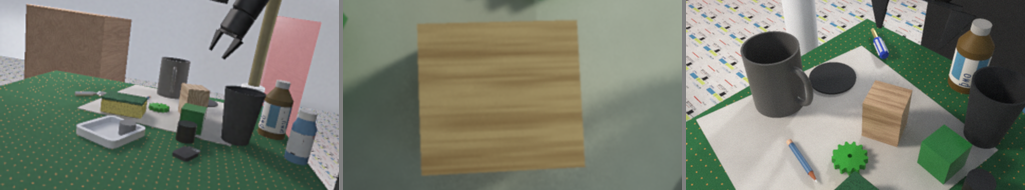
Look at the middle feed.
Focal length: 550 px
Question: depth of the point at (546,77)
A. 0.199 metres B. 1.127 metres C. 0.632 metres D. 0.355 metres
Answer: A

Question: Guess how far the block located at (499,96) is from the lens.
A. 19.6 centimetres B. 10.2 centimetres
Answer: A

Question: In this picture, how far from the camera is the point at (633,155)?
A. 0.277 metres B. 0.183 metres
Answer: A

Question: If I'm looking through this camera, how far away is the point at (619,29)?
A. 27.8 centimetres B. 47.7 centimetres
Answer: A

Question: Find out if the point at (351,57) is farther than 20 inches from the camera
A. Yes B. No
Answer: B

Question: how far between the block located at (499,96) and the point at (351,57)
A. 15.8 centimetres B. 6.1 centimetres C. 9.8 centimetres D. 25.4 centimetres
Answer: C

